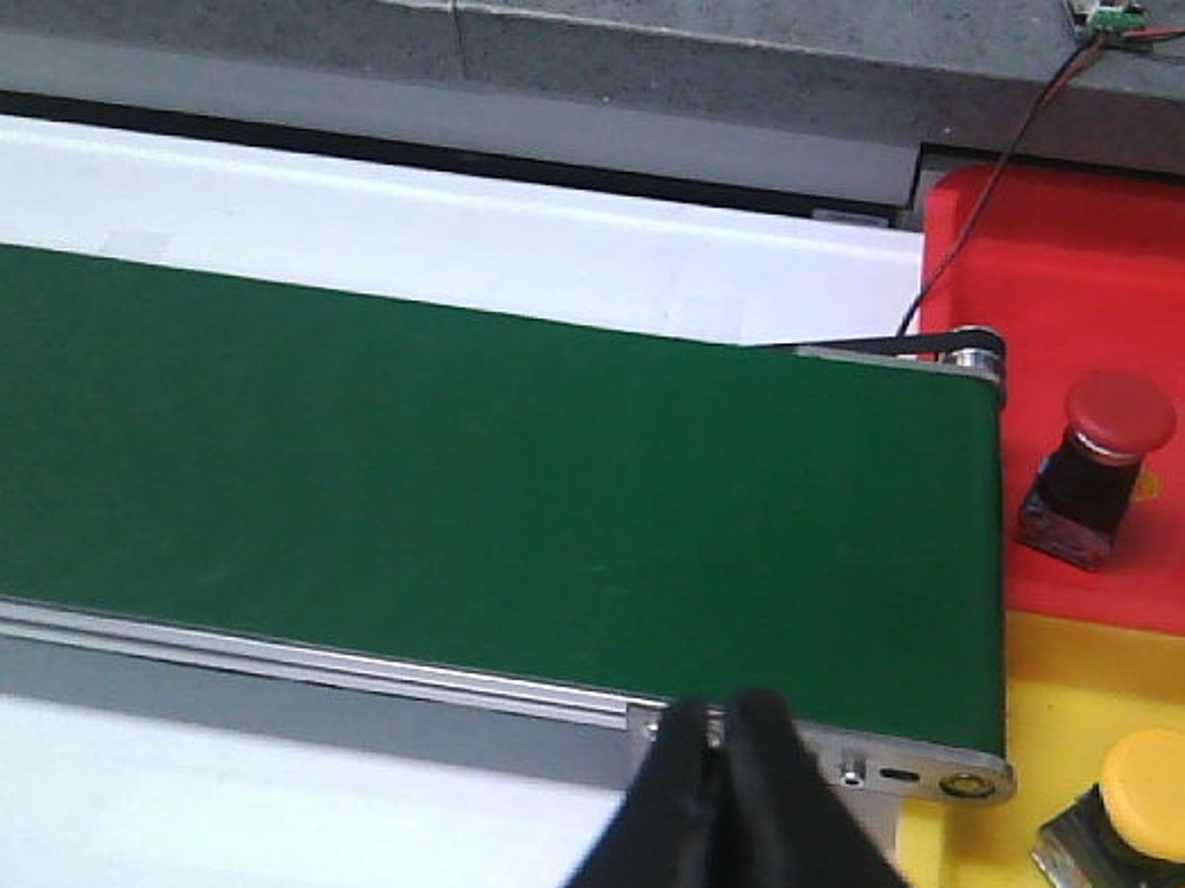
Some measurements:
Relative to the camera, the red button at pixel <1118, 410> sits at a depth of 387 mm.
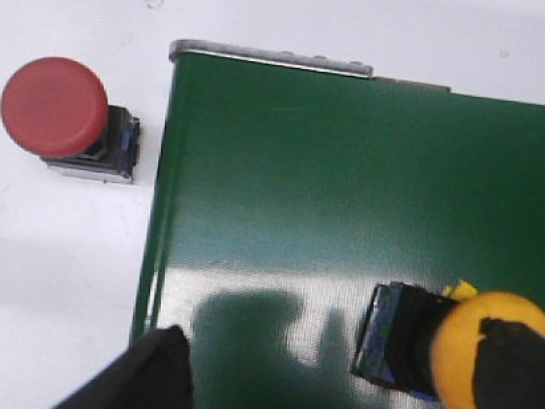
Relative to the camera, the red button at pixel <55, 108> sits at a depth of 246 mm.
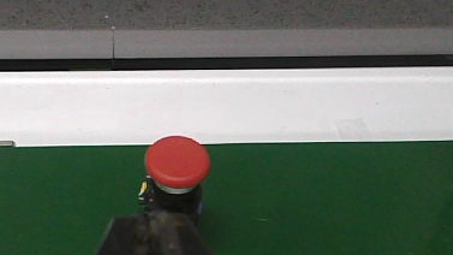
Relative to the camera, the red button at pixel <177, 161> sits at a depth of 360 mm.
